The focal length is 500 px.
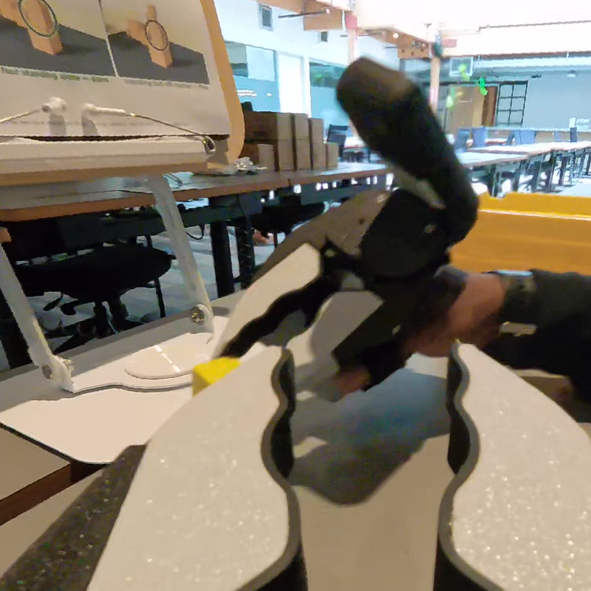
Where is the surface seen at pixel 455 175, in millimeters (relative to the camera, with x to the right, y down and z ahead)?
(88, -60, 273)

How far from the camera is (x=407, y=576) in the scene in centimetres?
19.9

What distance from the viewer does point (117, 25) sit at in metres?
0.428

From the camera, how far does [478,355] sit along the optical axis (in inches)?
4.62

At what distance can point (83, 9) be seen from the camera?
1.350 feet

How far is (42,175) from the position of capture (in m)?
0.376

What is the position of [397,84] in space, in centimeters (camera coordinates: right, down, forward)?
(4.7, -8.6, 23.1)

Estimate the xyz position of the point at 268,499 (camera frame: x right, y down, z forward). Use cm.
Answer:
(-0.4, 3.4, 7.8)

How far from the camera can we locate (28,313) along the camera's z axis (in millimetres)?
368

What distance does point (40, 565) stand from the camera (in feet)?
0.232

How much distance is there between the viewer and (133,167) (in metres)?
0.424

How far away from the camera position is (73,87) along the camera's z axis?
40.0 cm
